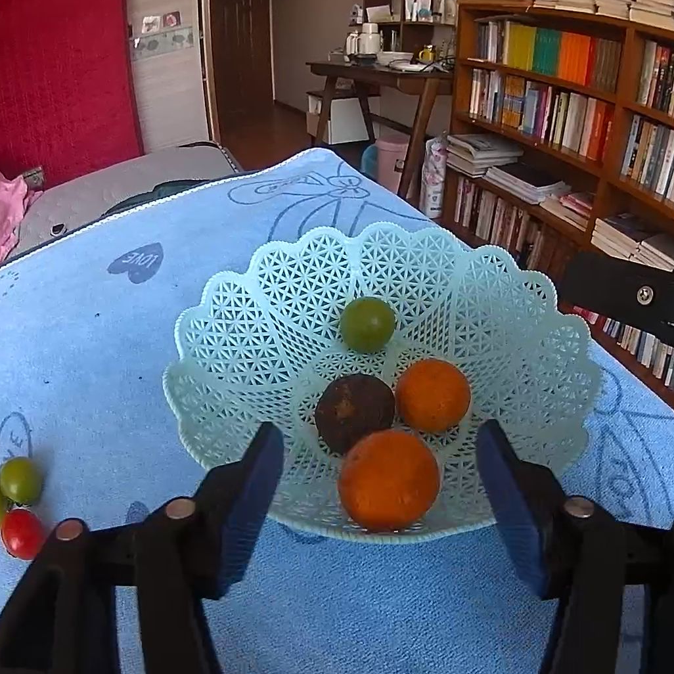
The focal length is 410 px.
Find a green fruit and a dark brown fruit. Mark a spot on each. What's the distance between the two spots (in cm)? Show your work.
Green fruit: at (367, 319), depth ≈ 24.5 cm
Dark brown fruit: at (356, 405), depth ≈ 19.3 cm
Difference across the image ≈ 4.2 cm
Depth difference = 24.5 - 19.3 = 5.2 cm
Straight-line distance = √(difference across the image² + depth difference²) = √(4.2² + 5.2²) = 6.7 cm
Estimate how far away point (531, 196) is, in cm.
143.8
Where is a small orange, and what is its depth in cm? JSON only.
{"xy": [389, 485], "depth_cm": 13.3}
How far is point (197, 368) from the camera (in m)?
0.191
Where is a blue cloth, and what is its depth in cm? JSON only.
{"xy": [337, 642], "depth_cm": 13.4}
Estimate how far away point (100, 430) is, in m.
0.208
